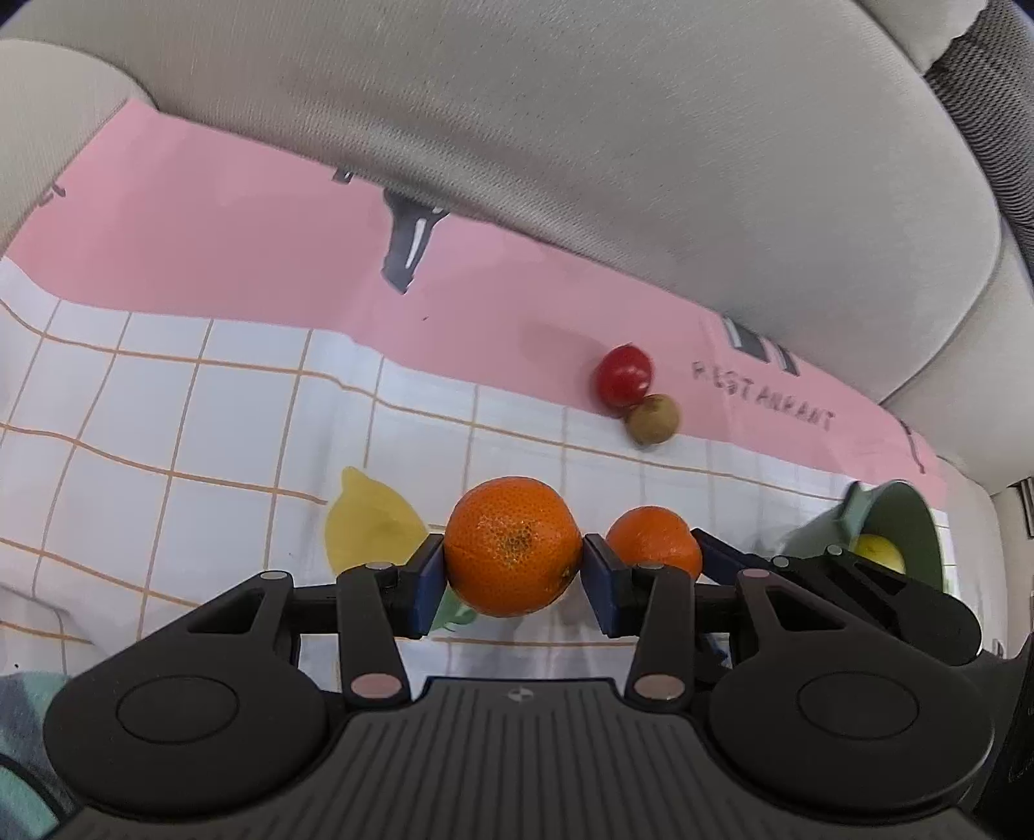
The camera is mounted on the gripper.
Quick check: is the small red fruit at x=622, y=375 narrow enough for fingers that open to 6 cm? Yes or no?
Answer:
Yes.
The dark green container at x=892, y=512 is the target. Which way does the small red fruit at x=622, y=375 have to move in the image to reach it, right or left?
Answer:
Right.
Going by the picture alone, is the small red fruit at x=622, y=375 up or down from the dark green container at x=892, y=512? One word.
Answer:
Up.
